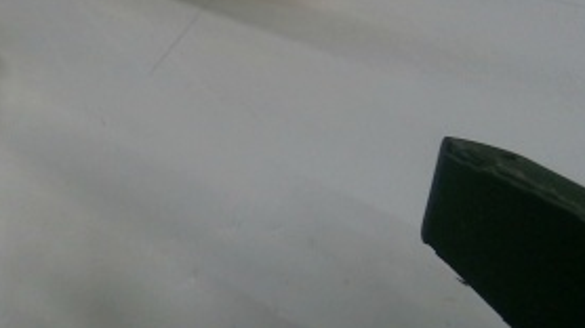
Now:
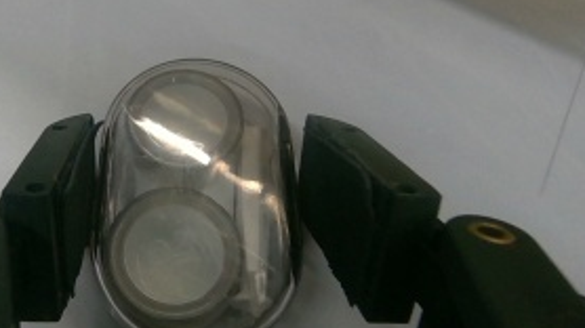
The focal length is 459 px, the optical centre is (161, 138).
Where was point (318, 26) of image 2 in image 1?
[35, 1]
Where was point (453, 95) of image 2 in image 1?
[111, 31]
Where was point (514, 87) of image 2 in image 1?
[153, 24]
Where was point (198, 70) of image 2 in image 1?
out of view
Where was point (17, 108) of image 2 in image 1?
out of view
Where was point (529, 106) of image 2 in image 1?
[159, 33]
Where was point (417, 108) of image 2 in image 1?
[85, 39]
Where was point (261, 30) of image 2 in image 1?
out of view
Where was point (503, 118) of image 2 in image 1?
[140, 40]
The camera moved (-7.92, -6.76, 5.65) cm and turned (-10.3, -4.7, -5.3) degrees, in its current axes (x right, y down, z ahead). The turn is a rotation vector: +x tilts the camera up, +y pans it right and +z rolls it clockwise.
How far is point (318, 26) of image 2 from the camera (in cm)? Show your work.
Same point in image 1: (35, 1)
Lens distortion: small
With the camera's turn undone = (35, 1) rotated by (10.3, 4.7, 5.3) degrees = (85, -102)
Shift in x = 85 - 318 = -233 px
Pixels from centre = 85 - 161 = -76 px
Depth = (focal length · move right - pixels from centre · move ahead) / shift = (459 · (-7.92) - (-76) · 5.65) / (-233) = (-3635.28 - (-429.4)) / (-233) = -3205.88 / (-233) = 13.8 cm
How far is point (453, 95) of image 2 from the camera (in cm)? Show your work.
Same point in image 1: (111, 31)
Lens distortion: small
With the camera's turn undone = (111, 31) rotated by (10.3, 4.7, 5.3) degrees = (162, -63)
Shift in x = 162 - 453 = -291 px
Pixels from centre = 162 - 161 = 1 px
Depth = (focal length · move right - pixels from centre · move ahead) / shift = (459 · (-7.92) - 1 · 5.65) / (-291) = (-3635.28 - 5.65) / (-291) = -3640.93 / (-291) = 12.5 cm
